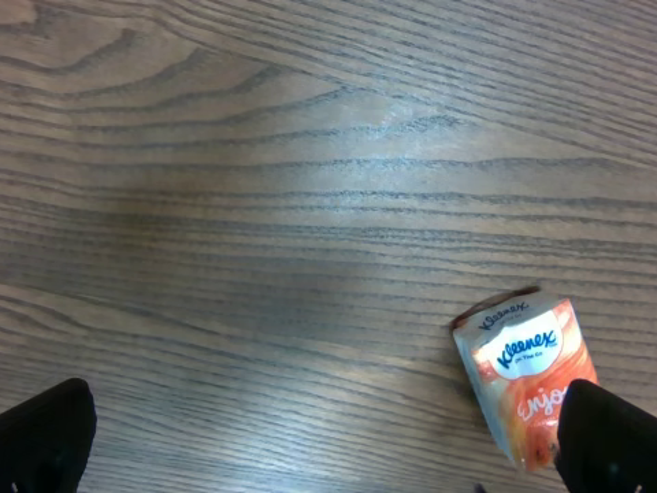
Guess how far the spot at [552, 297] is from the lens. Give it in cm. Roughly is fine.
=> 22 cm.
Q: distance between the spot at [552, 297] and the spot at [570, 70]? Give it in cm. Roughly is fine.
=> 11 cm.
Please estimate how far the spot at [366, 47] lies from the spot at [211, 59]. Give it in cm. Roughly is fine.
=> 7 cm.
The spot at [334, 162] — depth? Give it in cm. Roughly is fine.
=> 20 cm.
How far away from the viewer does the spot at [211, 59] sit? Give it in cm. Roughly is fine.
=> 19 cm.
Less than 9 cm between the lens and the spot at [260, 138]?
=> No.
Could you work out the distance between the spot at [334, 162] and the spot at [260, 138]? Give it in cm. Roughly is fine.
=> 3 cm.
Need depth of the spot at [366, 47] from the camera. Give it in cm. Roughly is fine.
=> 20 cm.
